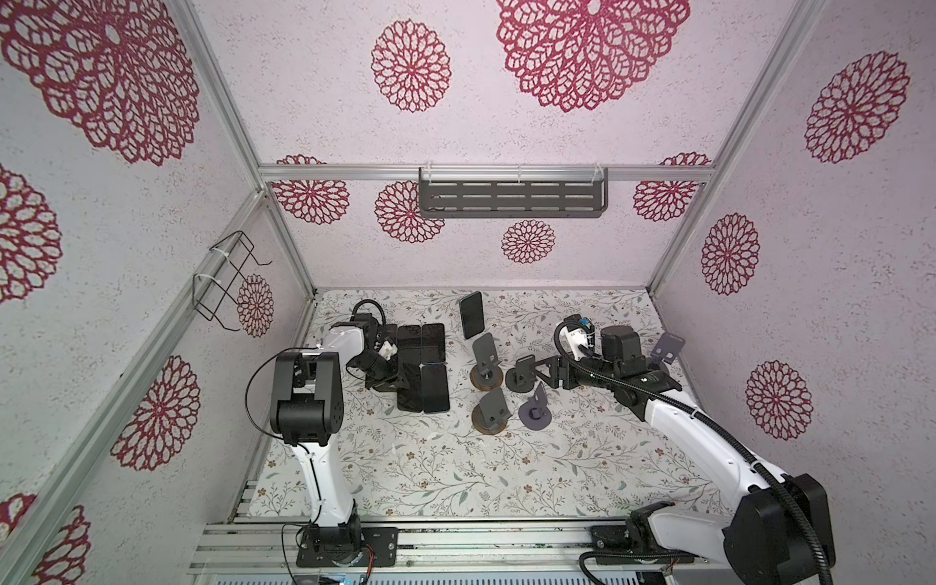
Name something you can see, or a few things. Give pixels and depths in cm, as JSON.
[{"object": "rear black phone", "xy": [471, 308], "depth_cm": 100.5}, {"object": "blue case phone", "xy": [432, 341], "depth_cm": 110.1}, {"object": "aluminium base rail", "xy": [223, 547], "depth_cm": 76.7}, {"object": "wooden round stand", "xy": [491, 415], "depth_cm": 87.5}, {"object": "grey stand", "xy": [521, 379], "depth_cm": 96.3}, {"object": "grey round stand", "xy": [666, 349], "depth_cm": 98.2}]
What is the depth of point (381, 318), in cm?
98.2
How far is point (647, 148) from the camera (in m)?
0.93
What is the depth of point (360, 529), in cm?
70.1
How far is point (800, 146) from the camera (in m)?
0.73
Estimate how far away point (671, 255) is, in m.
1.15
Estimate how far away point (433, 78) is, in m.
0.80
